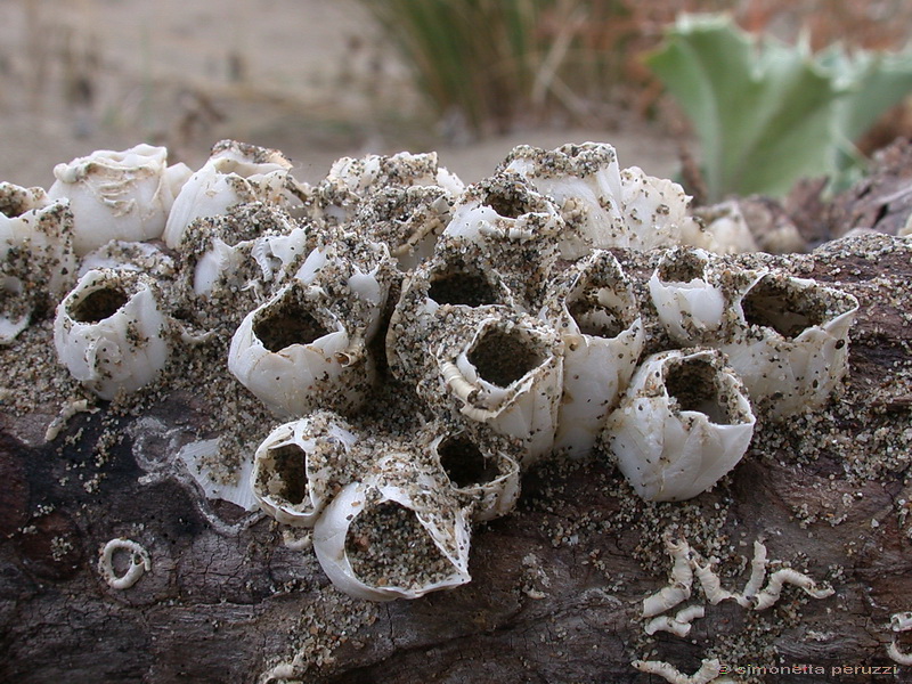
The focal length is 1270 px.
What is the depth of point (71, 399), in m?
0.126
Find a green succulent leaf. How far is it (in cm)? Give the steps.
Position in the image: (750, 106)
Edge pixels: (675, 26), (819, 174)
Size in pixels = sqrt((819 - 675)^2 + (174 - 26)^2) = 206 px
Physical size: about 4.0 cm
Depth = focal length * physical size / size in pixels = 1270 * 4.0 / 206 = 24.7 cm
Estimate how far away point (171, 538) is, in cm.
12.2
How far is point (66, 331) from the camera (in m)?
0.123
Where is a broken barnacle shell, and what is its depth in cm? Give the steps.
Position in the image: (594, 345)
Edge pixels: (583, 455), (601, 250)
Size in pixels = sqrt((601 - 583)^2 + (455 - 250)^2) = 206 px
Physical size: about 1.9 cm
Depth = focal length * physical size / size in pixels = 1270 * 1.9 / 206 = 11.7 cm
